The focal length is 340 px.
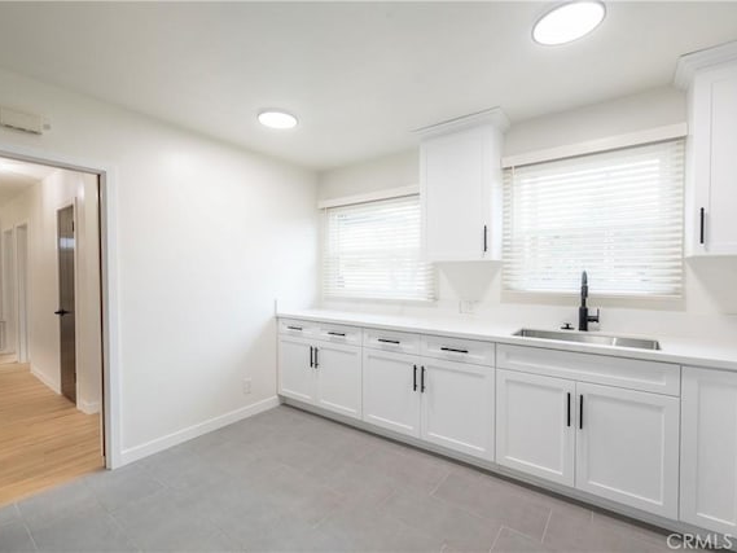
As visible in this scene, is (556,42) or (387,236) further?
(387,236)

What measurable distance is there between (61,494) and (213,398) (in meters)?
1.03

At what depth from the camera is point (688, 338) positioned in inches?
82.0

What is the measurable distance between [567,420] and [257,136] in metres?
3.01

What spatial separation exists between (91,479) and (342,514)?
5.53 ft

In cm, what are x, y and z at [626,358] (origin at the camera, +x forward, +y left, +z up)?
(176, -132, -42)

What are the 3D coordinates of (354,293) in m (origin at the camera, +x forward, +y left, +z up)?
(3.69, 0.16, -0.18)

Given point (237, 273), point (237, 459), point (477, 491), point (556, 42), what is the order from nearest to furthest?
1. point (556, 42)
2. point (477, 491)
3. point (237, 459)
4. point (237, 273)

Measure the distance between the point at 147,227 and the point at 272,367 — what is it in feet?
5.54

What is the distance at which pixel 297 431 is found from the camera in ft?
9.32

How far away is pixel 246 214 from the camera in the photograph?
3.14 m

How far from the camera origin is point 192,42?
1.69 metres

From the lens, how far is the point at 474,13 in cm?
152

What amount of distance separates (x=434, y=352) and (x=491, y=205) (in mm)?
1157

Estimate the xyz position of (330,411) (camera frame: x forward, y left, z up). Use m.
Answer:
(3.01, 0.34, -1.19)

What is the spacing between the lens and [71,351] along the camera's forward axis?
11.6 feet

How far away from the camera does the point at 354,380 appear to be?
9.35 feet

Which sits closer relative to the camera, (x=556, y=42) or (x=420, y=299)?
(x=556, y=42)

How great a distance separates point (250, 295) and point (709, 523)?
10.8 feet

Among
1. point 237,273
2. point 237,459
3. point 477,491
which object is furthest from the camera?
point 237,273

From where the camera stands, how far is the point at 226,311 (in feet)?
9.79

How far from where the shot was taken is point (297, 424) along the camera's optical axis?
2.99 meters

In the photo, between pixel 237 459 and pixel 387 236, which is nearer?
pixel 237 459
